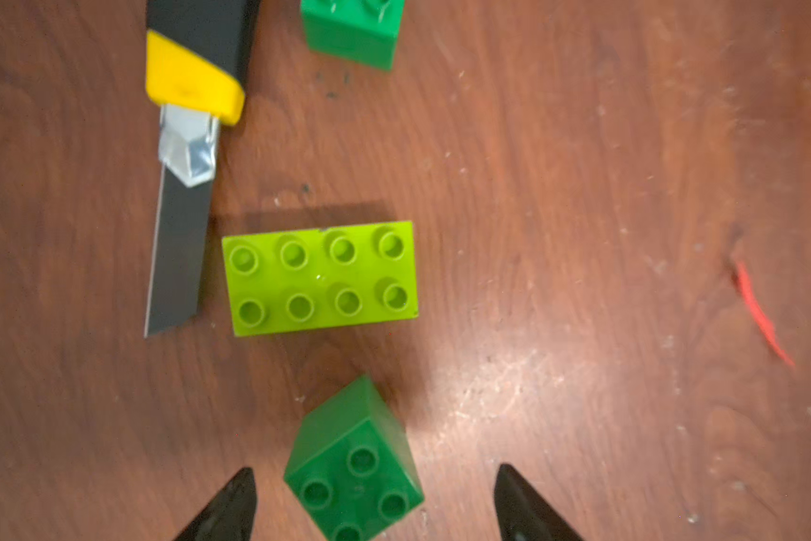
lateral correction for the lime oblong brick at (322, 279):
left
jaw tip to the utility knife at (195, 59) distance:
13.7 cm
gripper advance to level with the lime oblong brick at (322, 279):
3.6 cm
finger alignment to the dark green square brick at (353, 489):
left 0.8 cm, down 0.3 cm
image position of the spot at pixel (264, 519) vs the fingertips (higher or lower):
lower
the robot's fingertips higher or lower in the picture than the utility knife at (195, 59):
lower
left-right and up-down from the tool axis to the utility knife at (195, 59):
left 6.0 cm, up 10.5 cm
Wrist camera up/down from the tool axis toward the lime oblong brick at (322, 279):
up
